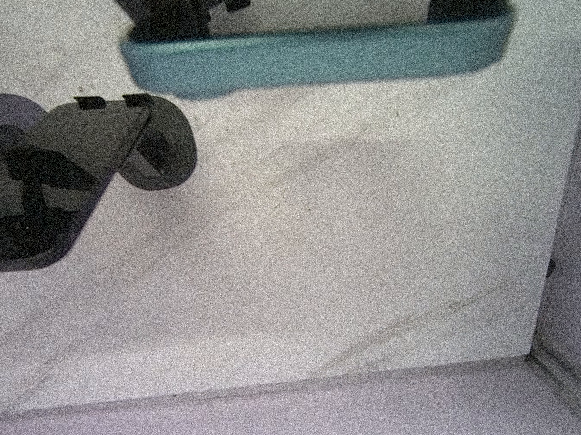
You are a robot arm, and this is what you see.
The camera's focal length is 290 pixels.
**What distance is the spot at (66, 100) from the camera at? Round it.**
29 centimeters.

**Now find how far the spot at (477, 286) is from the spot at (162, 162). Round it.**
39 centimeters.

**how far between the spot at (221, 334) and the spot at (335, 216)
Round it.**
19 centimeters.

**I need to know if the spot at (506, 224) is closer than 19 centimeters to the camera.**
Nope.

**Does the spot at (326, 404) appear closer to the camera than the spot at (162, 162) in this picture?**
Nope.

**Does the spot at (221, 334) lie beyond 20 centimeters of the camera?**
Yep.

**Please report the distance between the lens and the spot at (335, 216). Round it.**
32 centimeters.

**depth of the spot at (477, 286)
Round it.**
35 centimeters.

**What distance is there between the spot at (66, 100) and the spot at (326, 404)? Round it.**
44 centimeters.

